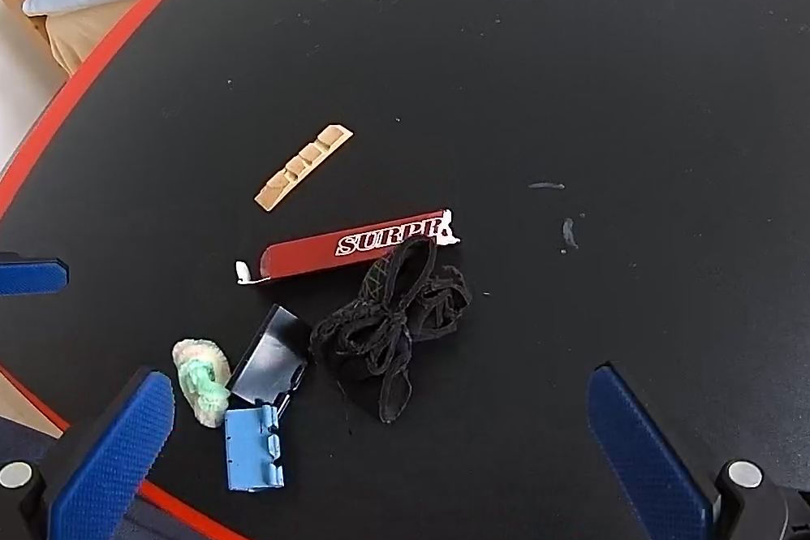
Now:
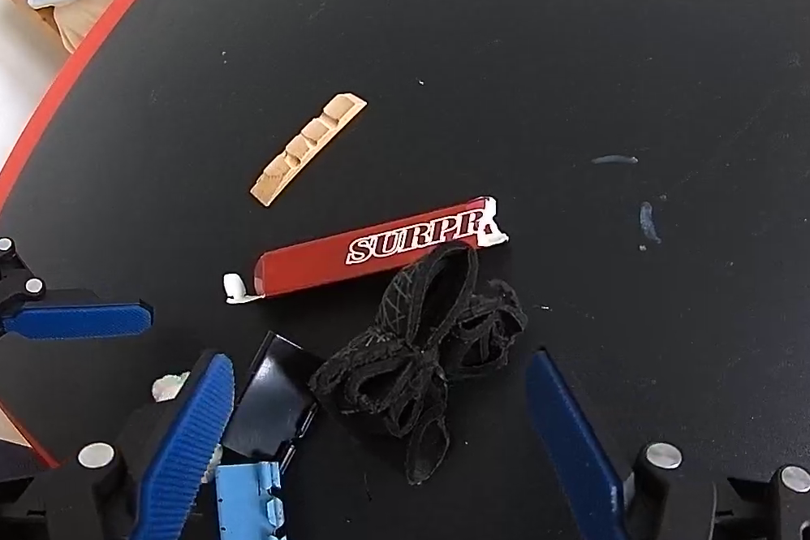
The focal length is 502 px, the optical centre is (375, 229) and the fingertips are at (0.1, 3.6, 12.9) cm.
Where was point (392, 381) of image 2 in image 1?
[373, 332]
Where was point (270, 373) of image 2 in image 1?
[272, 339]
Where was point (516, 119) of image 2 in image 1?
[473, 151]
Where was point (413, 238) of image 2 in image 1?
[388, 237]
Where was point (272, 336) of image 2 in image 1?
[276, 308]
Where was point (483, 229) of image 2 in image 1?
[441, 232]
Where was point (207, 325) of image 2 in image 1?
[216, 302]
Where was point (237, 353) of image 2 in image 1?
[242, 325]
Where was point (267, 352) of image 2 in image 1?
[270, 322]
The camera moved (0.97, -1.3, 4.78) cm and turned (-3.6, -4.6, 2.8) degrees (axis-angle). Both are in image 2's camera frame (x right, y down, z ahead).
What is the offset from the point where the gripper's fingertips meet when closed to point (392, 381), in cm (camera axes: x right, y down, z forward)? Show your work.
In image 1: (373, 332)
Lens distortion: small
With the camera's turn undone = (373, 332) rotated by (3.6, 4.6, -2.8) degrees = (417, 299)
Parallax in y = 299 - 381 = -82 px
Pixels from centre = 299 - 229 = 70 px
Depth = (focal length * move down - pixels from centre * move ahead) / parallax = (502 * (-1.3) - 70 * 4.78) / (-82) = (-652.6 - 334.6) / (-82) = -987.2 / (-82) = 12.0 cm
Right of the camera ≈ 0.4 cm
Down from the camera ≈ 3.8 cm
Offset = (right, down, depth) - fingertips = (0.4, 3.8, 12.0) - (0.1, 3.6, 12.9) = (0.3, 0.2, -0.9) cm
Between the fingers? yes
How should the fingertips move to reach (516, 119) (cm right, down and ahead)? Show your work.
In image 1: (473, 151)
Lens distortion: small
With the camera's turn undone = (473, 151) rotated by (3.6, 4.6, -2.8) degrees = (512, 111)
Parallax in y = 111 - 119 = -8 px, too small to triangulate
Depth by eye ≈ 17.5 cm
Right of the camera ≈ 5.1 cm
Down from the camera ≈ -4.0 cm
Offset = (right, down, depth) - fingertips = (5.1, -4.0, 17.5) - (0.1, 3.6, 12.9) = (5.0, -7.6, 4.6) cm
Between the fingers? no
